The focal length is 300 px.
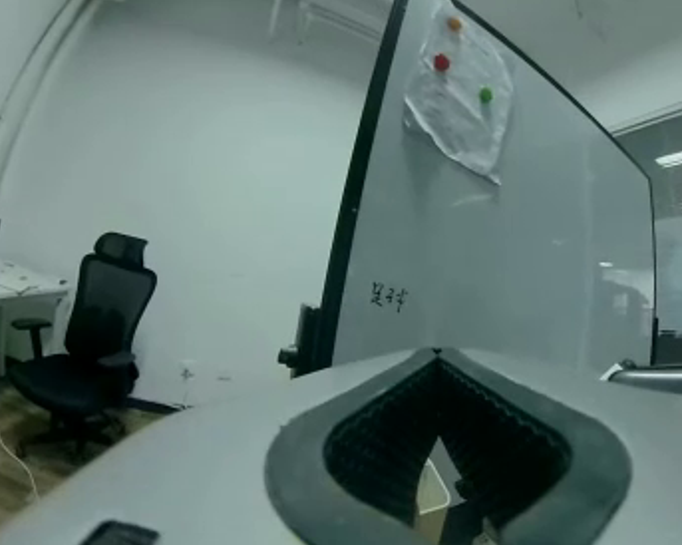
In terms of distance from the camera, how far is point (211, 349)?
2155mm

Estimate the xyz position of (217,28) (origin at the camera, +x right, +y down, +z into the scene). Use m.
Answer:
(-1.120, -1.813, 1.941)

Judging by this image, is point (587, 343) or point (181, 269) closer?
point (587, 343)

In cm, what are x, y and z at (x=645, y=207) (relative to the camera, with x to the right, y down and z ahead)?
(107.0, -18.1, 69.7)

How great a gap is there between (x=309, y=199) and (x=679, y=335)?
2.557 meters

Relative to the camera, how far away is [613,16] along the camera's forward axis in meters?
1.174

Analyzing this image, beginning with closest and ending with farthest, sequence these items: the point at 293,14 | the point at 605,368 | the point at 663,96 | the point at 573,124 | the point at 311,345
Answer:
the point at 311,345
the point at 573,124
the point at 605,368
the point at 663,96
the point at 293,14

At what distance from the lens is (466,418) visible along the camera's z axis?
8.7 cm

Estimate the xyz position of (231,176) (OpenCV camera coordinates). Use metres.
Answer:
(-0.799, -0.648, 2.113)

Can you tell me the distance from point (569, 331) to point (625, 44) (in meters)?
2.490

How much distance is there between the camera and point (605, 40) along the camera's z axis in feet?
4.218

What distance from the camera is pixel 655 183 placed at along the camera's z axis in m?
1.118

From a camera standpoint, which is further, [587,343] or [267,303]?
[267,303]

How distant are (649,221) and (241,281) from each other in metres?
2.330

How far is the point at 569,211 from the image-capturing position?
1.646ft

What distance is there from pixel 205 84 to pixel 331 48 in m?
1.106

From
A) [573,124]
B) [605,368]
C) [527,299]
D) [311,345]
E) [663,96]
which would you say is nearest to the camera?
[311,345]

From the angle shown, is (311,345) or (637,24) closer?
(311,345)

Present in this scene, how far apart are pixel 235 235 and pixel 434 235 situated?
6.483 ft

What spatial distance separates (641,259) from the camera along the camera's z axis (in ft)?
2.191

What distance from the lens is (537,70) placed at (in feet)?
1.512

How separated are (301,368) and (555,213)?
0.526 metres

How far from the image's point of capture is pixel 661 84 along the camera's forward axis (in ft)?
3.082
